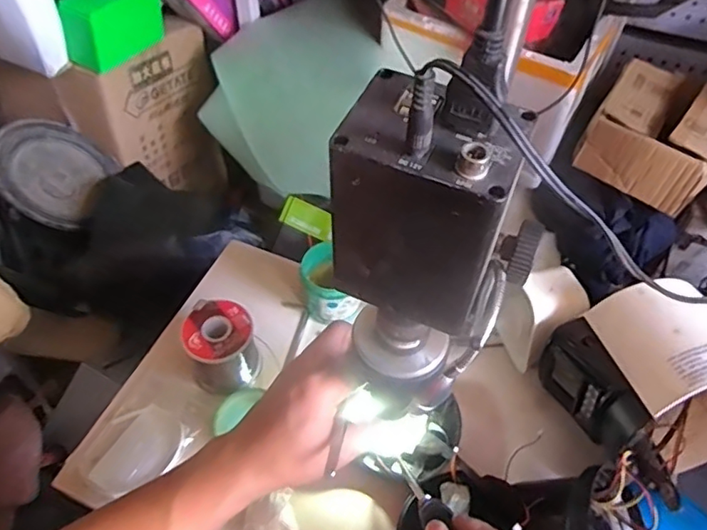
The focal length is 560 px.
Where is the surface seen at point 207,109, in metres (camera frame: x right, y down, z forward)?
(-0.262, -0.279, 1.015)

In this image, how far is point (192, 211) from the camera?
0.871m

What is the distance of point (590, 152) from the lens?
2.944 ft

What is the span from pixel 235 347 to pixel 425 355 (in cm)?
23.3

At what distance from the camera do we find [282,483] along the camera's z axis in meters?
0.390

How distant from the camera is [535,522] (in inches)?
17.34

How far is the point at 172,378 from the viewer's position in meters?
0.545

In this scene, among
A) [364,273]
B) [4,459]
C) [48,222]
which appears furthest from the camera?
[48,222]

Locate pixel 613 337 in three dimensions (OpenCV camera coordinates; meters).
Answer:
(0.205, 0.057, 0.442)

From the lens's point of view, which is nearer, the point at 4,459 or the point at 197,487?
the point at 197,487

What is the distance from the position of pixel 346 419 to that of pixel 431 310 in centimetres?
17.2

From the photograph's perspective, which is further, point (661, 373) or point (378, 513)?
point (378, 513)

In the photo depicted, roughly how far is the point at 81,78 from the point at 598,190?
0.875 metres

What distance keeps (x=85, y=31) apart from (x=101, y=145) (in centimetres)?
20.3

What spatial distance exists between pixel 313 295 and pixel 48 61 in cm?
64.2

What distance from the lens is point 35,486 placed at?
74.2 cm

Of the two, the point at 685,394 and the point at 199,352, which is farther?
the point at 199,352

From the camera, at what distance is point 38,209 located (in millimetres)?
855

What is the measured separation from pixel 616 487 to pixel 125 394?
42.9cm

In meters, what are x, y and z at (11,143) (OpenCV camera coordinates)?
(-0.532, -0.189, 0.887)

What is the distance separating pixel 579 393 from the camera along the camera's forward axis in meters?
0.464

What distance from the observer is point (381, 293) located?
25.9cm

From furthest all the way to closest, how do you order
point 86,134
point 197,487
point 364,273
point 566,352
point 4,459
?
point 86,134 → point 4,459 → point 566,352 → point 197,487 → point 364,273
